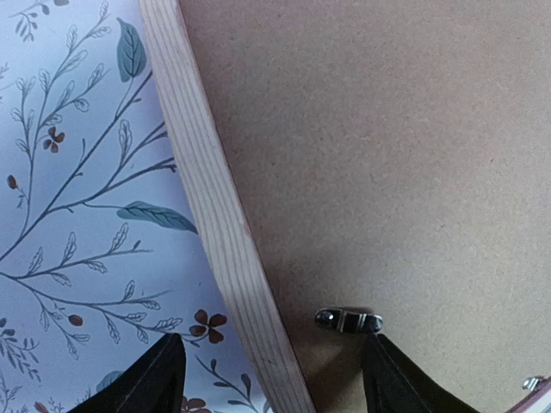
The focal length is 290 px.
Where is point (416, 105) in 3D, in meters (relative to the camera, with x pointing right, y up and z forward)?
(0.051, 0.035, 0.093)

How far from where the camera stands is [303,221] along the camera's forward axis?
0.092 metres

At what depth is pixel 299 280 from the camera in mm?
93

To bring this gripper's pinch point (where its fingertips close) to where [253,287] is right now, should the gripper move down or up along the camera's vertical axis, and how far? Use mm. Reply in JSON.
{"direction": "up", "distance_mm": 26}

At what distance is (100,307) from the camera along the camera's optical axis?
103 mm

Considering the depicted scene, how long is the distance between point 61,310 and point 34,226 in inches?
1.56

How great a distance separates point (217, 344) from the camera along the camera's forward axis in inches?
4.12

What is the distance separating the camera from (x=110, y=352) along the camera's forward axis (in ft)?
0.338

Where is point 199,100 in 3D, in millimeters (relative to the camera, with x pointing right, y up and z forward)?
(-22, 31, 83)

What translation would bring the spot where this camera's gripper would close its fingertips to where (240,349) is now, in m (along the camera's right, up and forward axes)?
(-0.013, -0.006, 0.011)

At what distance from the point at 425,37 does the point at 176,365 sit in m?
0.152

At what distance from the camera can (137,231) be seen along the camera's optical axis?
10.3cm

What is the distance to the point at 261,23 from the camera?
0.091 metres

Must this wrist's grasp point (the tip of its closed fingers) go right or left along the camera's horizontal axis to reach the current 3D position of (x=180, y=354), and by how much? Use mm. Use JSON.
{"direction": "left", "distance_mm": 33}

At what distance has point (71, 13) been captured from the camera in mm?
101

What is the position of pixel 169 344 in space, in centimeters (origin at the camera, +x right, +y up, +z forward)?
(-3.3, -4.6, 8.3)

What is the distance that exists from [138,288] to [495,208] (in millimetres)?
145

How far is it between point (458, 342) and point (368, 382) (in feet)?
0.145

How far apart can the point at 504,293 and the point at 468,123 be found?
7.4 centimetres

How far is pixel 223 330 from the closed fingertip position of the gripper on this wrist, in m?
0.022

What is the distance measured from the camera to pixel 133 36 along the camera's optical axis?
0.335 feet

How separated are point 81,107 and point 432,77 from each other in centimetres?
14.2
